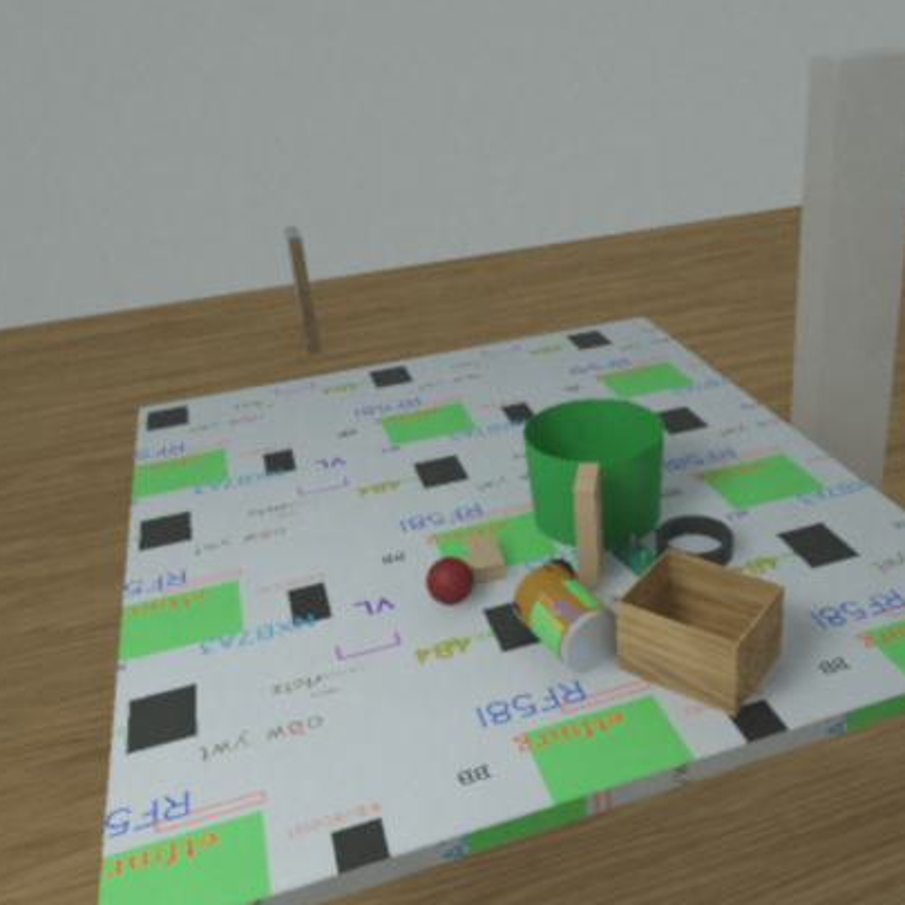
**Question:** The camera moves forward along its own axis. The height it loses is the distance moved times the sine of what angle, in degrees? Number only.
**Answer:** 27

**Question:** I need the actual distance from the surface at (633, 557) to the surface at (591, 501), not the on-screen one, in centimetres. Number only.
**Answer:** 13.6

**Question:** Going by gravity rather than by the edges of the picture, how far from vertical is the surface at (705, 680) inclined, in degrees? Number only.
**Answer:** 0

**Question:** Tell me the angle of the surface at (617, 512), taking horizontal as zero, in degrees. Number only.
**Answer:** 87

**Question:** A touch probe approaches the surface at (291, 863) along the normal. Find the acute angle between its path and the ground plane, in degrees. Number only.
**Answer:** 90

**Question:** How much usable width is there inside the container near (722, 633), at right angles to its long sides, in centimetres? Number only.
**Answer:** 10.6

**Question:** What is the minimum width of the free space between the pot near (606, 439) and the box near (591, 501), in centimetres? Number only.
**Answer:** 2.1

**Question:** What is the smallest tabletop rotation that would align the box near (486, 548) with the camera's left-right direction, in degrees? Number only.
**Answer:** 82

